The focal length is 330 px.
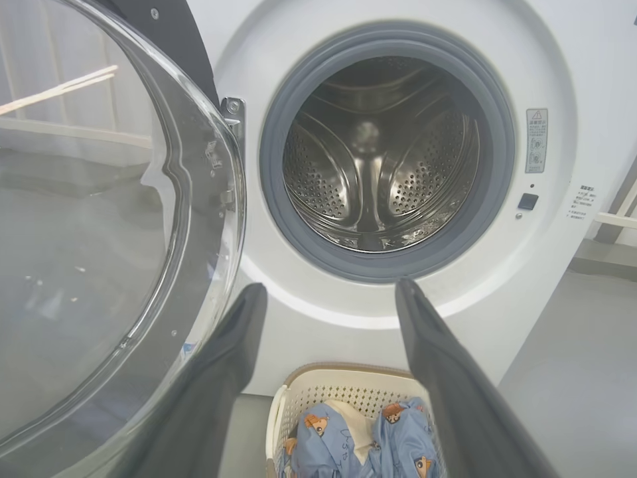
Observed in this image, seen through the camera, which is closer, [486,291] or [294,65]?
[294,65]

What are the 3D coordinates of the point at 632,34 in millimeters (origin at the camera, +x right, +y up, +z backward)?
(342, 225, -329)

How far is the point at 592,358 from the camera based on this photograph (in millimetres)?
841

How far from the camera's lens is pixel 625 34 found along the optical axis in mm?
330

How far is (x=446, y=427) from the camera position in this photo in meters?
0.063

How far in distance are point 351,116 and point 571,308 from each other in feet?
3.298

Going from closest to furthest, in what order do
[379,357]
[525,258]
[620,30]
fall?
[620,30]
[525,258]
[379,357]

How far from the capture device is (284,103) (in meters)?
0.401

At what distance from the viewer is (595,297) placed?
1.124 metres

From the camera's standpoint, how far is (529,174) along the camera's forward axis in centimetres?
42.1

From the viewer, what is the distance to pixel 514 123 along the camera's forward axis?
397 millimetres

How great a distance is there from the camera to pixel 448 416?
6.3cm

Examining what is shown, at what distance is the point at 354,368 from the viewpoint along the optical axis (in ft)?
1.811

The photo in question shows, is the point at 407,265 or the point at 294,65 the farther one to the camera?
the point at 407,265

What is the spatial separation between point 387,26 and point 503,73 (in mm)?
145

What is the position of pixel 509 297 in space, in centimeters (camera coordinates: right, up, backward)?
(29.7, -9.1, -48.4)

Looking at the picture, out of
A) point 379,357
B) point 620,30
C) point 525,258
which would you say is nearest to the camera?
point 620,30

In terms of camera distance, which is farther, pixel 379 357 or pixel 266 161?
pixel 379 357

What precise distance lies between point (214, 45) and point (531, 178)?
41.9 cm

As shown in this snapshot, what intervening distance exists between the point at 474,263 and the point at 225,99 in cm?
40.8

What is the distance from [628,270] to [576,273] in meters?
0.240

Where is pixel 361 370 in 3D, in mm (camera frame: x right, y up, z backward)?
(75, -227, -552)

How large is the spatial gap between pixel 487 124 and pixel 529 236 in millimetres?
180
